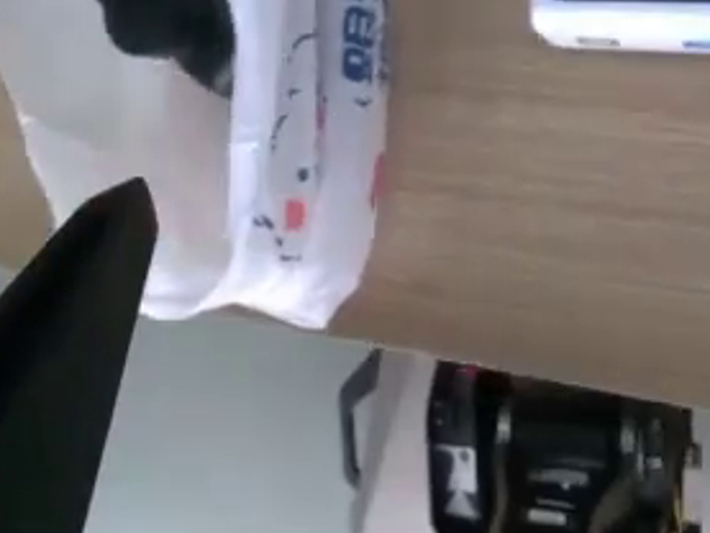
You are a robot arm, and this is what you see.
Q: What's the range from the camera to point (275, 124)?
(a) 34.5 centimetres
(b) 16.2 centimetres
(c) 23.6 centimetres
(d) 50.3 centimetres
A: a
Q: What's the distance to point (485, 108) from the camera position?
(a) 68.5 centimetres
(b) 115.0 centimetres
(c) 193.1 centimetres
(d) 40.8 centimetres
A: d
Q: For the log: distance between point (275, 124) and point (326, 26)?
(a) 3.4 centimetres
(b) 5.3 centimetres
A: b
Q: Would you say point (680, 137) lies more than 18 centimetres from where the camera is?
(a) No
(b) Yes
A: b
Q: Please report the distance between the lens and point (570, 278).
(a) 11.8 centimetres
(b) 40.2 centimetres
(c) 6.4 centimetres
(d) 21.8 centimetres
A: b
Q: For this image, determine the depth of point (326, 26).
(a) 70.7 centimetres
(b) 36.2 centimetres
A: b
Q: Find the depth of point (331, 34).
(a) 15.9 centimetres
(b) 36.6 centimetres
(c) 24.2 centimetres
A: b
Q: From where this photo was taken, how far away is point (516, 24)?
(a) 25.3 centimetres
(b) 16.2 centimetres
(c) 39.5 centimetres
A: c
